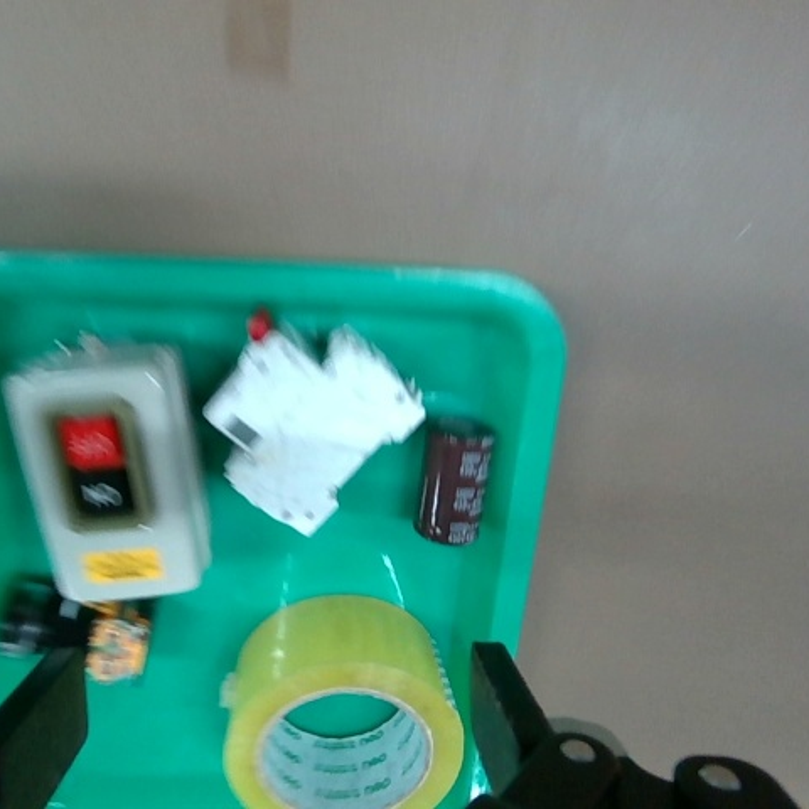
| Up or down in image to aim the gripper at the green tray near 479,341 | Up. |
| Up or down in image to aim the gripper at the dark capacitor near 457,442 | Up. |
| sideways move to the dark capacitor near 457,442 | 6.6 centimetres to the right. |
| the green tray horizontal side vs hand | Right. |
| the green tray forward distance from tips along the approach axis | 12.4 centimetres. |
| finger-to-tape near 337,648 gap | 13.5 centimetres. |
